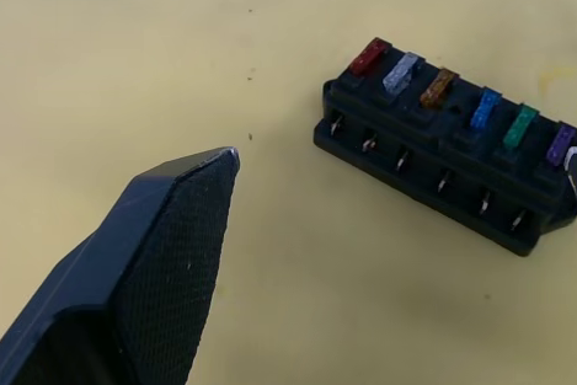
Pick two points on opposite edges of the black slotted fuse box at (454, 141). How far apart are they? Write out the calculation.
True span: about 4.8 cm
Edges: (422, 202), (484, 86)
Span in the image = sqrt((484 - 422)^2 + (202 - 86)^2) = 132 px
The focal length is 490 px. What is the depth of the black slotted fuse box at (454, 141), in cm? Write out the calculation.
Distance = focal length * true span / span in the image = 490 * 4.8 / 132 = 17.8 cm
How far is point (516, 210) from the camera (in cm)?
16.5
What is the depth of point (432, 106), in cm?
17.2
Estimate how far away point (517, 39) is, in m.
0.240
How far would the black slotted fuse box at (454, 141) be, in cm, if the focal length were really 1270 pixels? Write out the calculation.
Distance = focal length * true span / span in the image = 1270 * 4.8 / 132 = 46.2 cm
